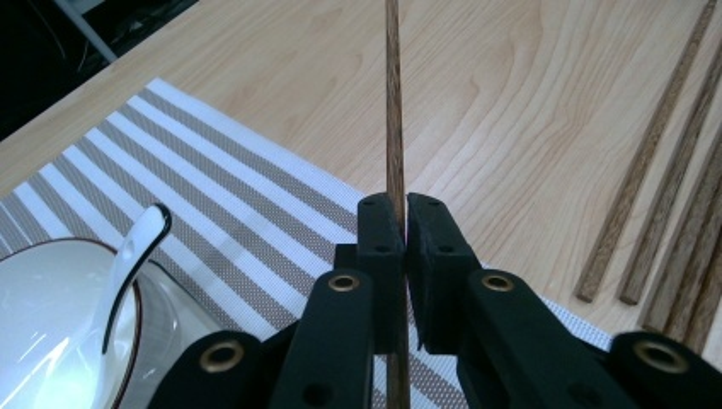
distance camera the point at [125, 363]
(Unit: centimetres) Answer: 15.8 centimetres.
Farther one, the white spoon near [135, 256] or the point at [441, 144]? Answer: The point at [441, 144].
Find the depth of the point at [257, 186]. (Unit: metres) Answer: 0.254 metres.
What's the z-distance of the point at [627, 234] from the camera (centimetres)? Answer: 18.9 centimetres.
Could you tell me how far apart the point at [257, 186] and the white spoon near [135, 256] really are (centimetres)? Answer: 11.9 centimetres.
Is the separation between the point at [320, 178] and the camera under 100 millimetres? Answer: Nope.
